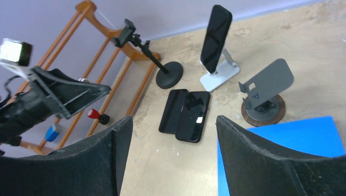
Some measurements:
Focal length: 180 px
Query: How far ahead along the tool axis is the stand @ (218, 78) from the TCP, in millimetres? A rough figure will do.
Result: ~289 mm
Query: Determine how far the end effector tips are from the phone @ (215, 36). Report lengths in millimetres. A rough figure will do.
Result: ~328 mm
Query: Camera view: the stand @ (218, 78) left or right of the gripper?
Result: Right
